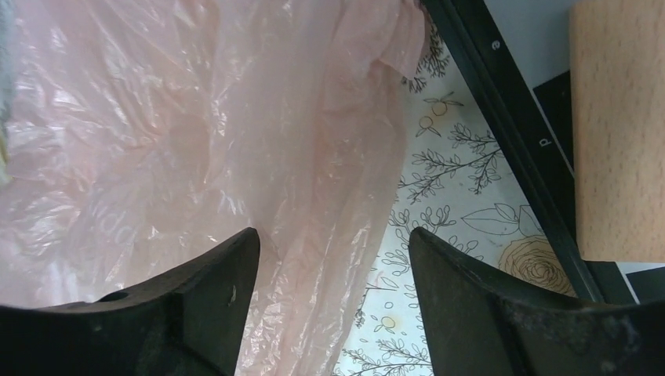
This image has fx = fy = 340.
Query: Estimate how far from the lens the spot at pixel [80, 244] is. I need it in cm.
Result: 27.1 cm from the camera.
Query: Estimate how far from the lens the wooden block near [615, 126] is. I need it in cm.
Result: 9.0 cm from the camera.
Query: Estimate how far from the lens the spot at pixel [264, 317] is. I need it in cm.
Result: 22.9 cm from the camera.
Query: Estimate how far from the lens the spot at pixel [165, 43] is. I need it in cm.
Result: 19.8 cm from the camera.
Query: Estimate how far from the lens the spot at pixel [21, 91] is. I need it in cm.
Result: 25.2 cm from the camera.
Query: Estimate how far from the lens the spot at pixel [295, 207] is. I need it in cm.
Result: 19.9 cm from the camera.
Query: From where this photo was taken, how far away is the spot at pixel [441, 16]? I need it in cm.
Result: Looks like 11.5 cm.
